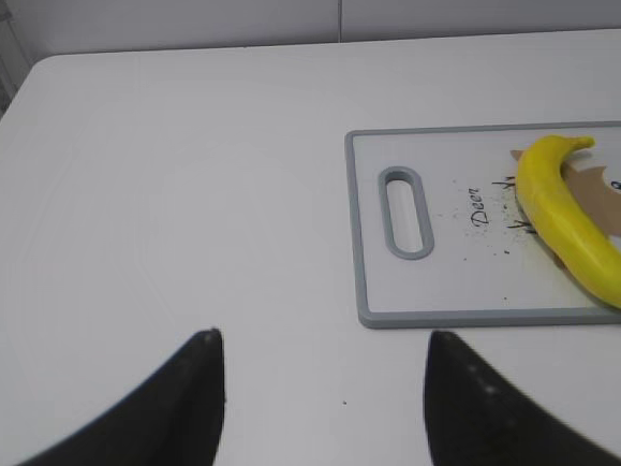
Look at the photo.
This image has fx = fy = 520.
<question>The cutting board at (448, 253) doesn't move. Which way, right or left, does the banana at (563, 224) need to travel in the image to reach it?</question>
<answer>Left.</answer>
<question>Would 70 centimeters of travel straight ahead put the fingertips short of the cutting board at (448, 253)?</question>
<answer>No.</answer>
